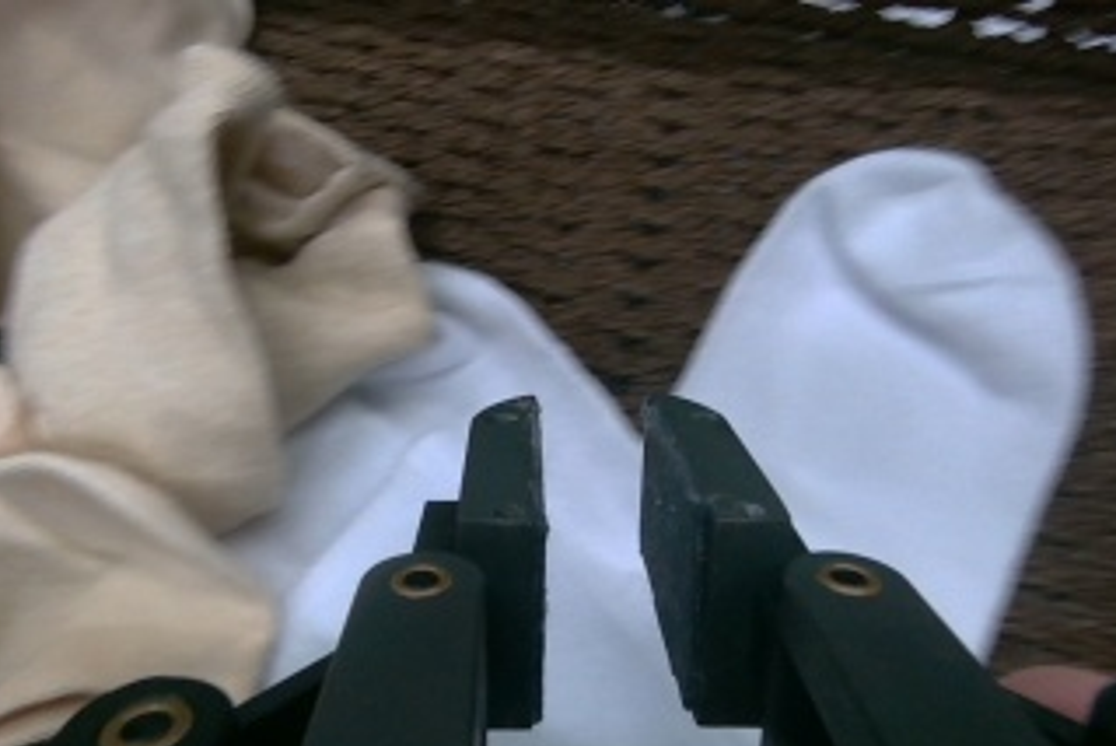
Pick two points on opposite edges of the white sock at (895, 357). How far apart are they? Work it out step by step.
Actual size ~ 8.7 cm
Edge pixels: (745, 261), (1060, 462)
Apparent size = sqrt((1060 - 745)**2 + (462 - 261)**2) = 374 px
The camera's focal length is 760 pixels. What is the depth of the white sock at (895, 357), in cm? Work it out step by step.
Depth = focal length * actual size / apparent size = 760 * 8.7 / 374 = 17.7 cm
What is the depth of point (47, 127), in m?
0.203
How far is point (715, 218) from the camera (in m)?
0.204
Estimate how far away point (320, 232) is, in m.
0.165
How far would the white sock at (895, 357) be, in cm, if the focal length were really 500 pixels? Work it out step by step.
Depth = focal length * actual size / apparent size = 500 * 8.7 / 374 = 11.6 cm
